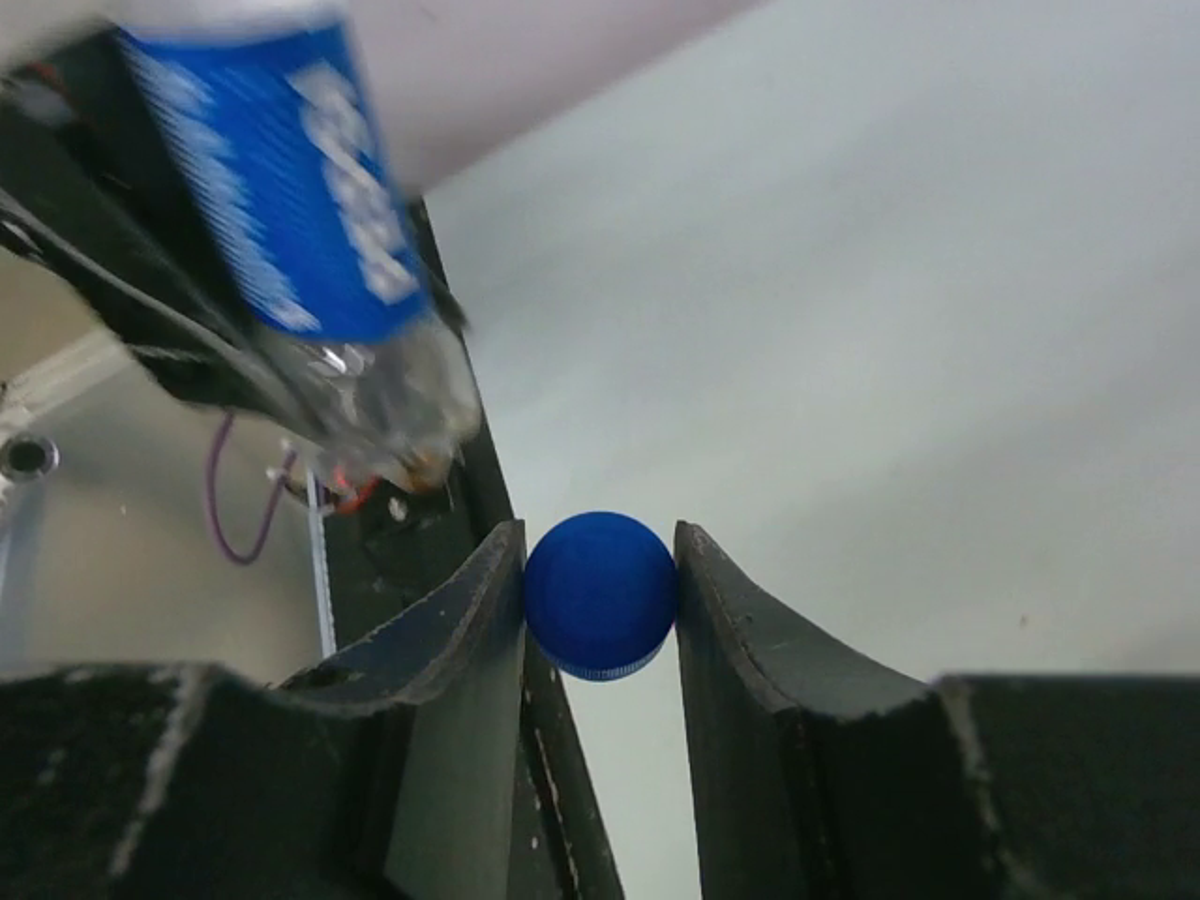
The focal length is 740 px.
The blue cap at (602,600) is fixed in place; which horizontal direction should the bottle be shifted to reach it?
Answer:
right
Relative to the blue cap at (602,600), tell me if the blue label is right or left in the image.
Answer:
left
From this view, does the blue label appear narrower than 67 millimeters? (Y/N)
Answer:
Y
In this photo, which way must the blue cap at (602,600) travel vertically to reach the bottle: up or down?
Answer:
up
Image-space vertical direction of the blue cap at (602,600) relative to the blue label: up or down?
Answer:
down
